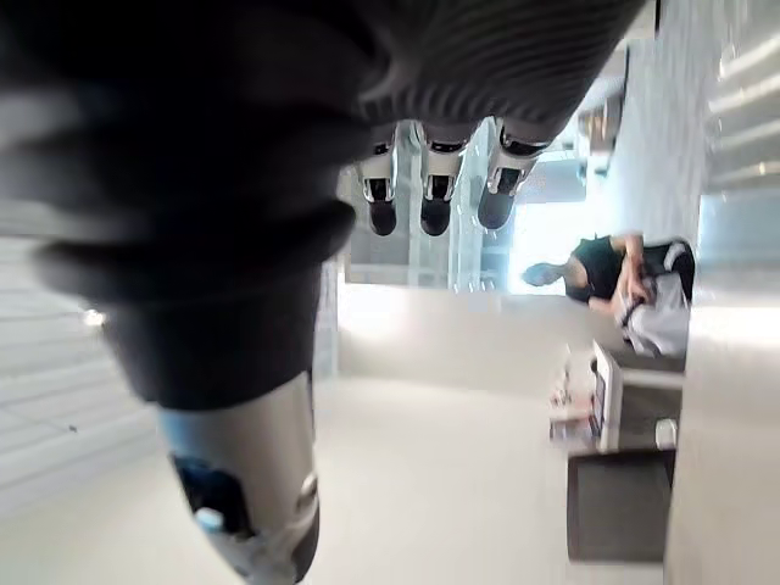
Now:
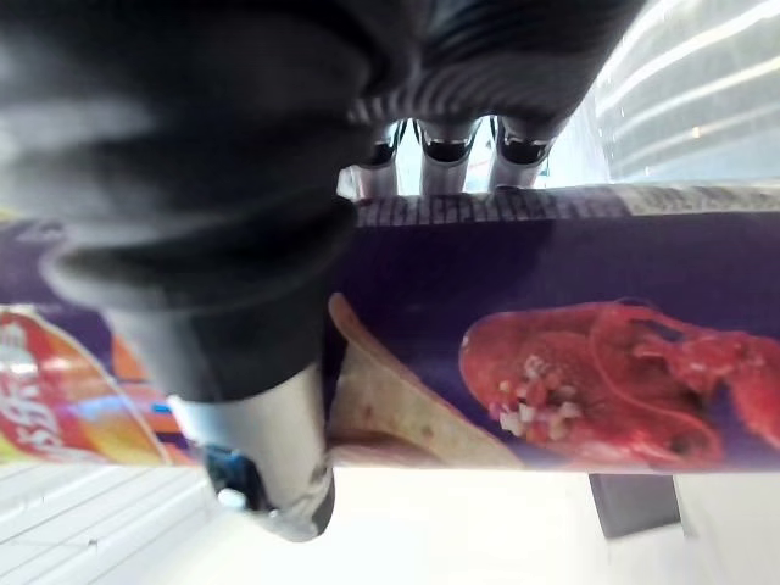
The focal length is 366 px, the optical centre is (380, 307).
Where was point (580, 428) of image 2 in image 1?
out of view
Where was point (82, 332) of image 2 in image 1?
out of view
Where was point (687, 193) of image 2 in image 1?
out of view
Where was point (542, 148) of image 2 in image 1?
on the gripper
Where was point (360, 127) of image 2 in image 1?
on the gripper
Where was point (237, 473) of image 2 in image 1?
on the gripper
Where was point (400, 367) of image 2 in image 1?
out of view
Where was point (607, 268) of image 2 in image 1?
out of view
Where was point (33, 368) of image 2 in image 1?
out of view
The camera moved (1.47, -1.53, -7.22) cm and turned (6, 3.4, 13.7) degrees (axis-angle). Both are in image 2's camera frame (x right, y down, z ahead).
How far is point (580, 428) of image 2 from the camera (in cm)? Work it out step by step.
In image 1: out of view, so can't triangulate
Estimated depth ≈ 7.8 cm
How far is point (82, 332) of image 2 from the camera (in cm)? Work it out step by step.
In image 1: out of view, so can't triangulate
Estimated depth ≈ 8.3 cm
